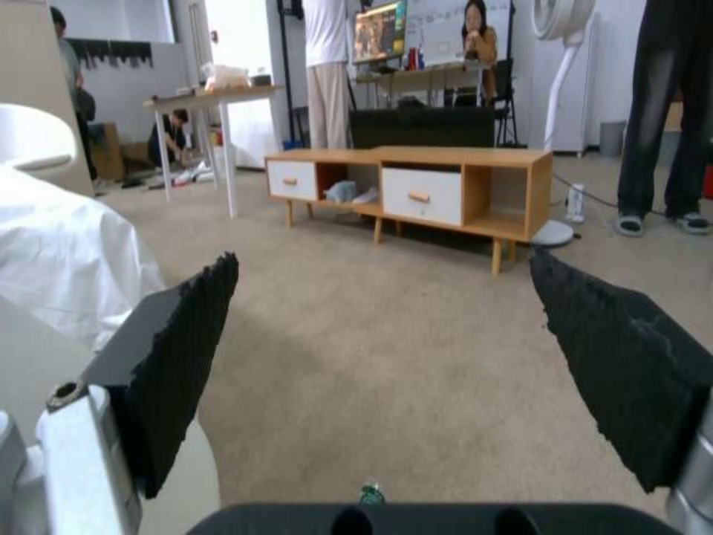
Prompt: What distance separates the spot at pixel (315, 164) from the camera (m)? Leave out the unit.
Response: 2.22

Prompt: How far does the camera sit from the spot at pixel (250, 192) (m)? Leave out the unit.
Response: 3.60

Prompt: Which one's further back, the spot at pixel (223, 193) or the spot at pixel (572, 178)?
Response: spot at pixel (223, 193)

Prompt: How far off is the spot at pixel (168, 224) from whoever took this picture (m)? Leave out the unit.
Response: 2.93

Prompt: What is the depth value of the spot at pixel (597, 55) (m)? Leave out the unit.
Response: 3.71

Prompt: Estimate the distance from the camera to the spot at pixel (237, 129). Use m. Leave out the unit.
Response: 4.57

